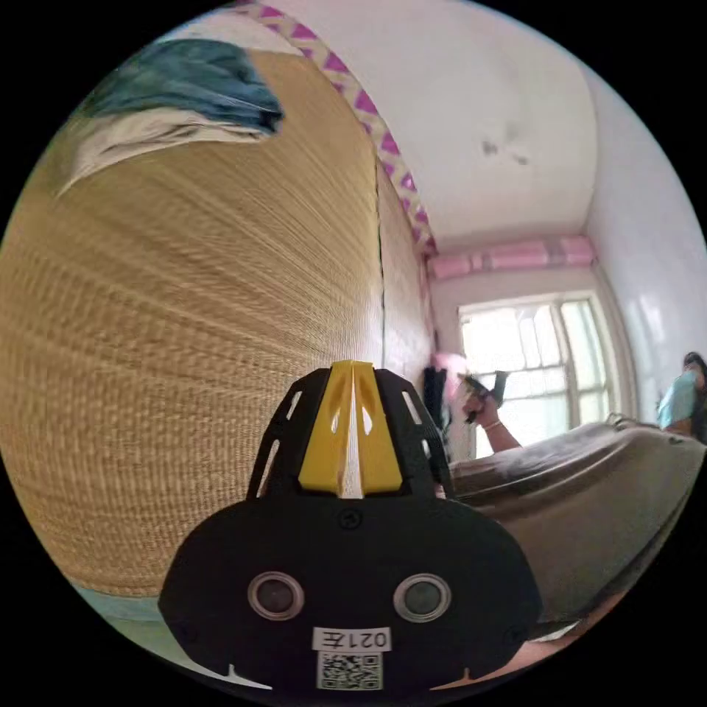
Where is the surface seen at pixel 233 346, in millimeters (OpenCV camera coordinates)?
(-153, -18, 235)

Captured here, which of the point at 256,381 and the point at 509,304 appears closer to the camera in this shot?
the point at 256,381

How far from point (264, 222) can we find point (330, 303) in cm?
21.6

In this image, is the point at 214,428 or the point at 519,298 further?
the point at 519,298

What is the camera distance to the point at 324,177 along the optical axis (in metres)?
0.487

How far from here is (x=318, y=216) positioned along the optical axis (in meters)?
0.444

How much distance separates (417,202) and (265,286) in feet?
7.877

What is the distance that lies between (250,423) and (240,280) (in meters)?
0.193

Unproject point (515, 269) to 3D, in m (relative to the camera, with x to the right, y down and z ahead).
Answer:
(2.115, -1.191, 2.104)

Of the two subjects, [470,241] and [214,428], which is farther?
[470,241]

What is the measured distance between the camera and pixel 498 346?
2270mm

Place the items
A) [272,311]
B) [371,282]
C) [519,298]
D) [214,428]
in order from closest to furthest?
[214,428], [272,311], [371,282], [519,298]

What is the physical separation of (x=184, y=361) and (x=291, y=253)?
27.1 centimetres

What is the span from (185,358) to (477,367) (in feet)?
9.063

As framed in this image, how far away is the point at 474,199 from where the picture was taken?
1657mm

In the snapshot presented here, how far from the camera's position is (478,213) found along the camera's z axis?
71.54 inches

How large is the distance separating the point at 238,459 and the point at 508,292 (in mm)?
3024

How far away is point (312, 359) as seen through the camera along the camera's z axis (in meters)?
0.370

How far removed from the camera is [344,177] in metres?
0.616

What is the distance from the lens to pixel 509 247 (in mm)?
1983

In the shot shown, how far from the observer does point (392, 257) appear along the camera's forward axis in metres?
1.052

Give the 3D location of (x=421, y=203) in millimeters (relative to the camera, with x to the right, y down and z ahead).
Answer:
(735, -1735, 1856)

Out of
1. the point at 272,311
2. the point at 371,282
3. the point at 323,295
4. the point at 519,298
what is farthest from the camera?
the point at 519,298
